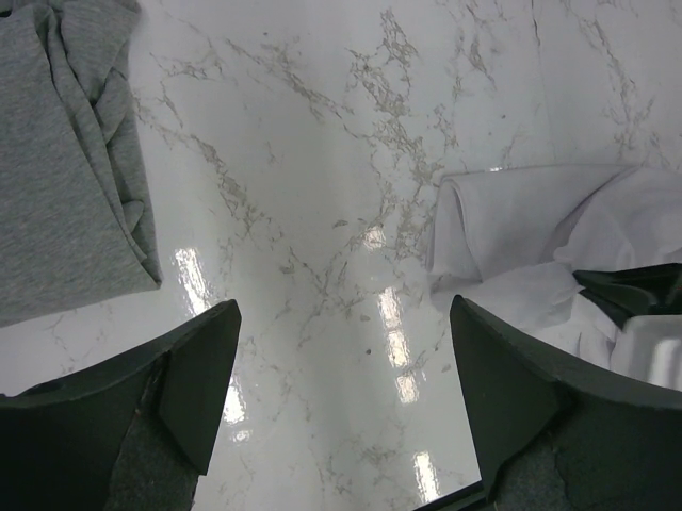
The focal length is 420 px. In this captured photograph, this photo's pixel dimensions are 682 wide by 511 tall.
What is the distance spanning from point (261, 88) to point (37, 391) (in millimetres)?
321

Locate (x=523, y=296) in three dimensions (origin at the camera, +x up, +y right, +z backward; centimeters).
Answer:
(-3.5, 15.8, -37.4)

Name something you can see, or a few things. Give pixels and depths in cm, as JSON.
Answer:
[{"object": "glossy marble table", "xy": [320, 161], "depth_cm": 36.6}, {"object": "folded grey t-shirt", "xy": [64, 182], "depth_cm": 28.1}]

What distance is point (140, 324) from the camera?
13.45 inches

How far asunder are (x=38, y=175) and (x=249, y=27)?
19.5 centimetres

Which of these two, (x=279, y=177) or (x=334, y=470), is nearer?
(x=279, y=177)

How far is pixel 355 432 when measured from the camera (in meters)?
0.404

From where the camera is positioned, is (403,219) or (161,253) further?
(403,219)

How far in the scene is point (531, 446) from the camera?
0.277 ft

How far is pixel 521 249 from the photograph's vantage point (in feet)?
1.401

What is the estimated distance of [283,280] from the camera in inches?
14.54

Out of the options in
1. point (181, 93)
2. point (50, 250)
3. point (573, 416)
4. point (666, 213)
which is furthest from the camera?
point (666, 213)

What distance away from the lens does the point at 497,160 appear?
41.2cm

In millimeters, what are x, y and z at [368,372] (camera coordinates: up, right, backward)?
(-110, 20, -400)

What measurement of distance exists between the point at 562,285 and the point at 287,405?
26.5cm

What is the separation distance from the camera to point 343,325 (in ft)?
1.275

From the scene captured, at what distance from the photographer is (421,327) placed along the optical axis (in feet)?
1.345

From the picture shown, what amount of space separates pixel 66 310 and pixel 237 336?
235 millimetres
